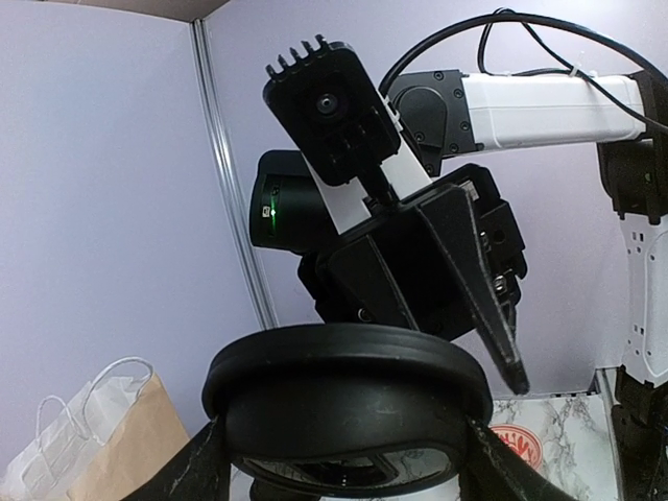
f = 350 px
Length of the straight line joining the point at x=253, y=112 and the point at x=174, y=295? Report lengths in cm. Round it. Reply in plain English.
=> As the crow flies, the point at x=253, y=112 to the point at x=174, y=295 is 44 cm.
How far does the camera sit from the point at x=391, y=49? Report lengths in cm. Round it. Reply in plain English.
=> The distance between the lens and the point at x=391, y=49 is 56 cm.
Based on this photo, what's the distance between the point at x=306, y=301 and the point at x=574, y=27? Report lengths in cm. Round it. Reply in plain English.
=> The 3D distance between the point at x=306, y=301 and the point at x=574, y=27 comes to 73 cm.
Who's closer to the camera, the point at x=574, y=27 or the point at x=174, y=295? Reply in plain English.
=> When the point at x=574, y=27 and the point at x=174, y=295 are compared by distance to the camera, the closer is the point at x=574, y=27.
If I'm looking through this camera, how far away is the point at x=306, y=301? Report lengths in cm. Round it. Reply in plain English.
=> The range from the camera to the point at x=306, y=301 is 81 cm.
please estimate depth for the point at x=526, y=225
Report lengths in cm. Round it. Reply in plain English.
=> The point at x=526, y=225 appears at a camera distance of 53 cm.
